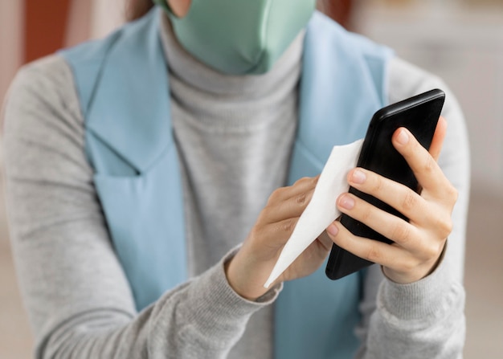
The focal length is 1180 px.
How long is the black smartphone at (386, 166)?
Answer: ~152 mm
What's the camera's distance to the white wipe at (318, 206)?
Answer: ~832 mm
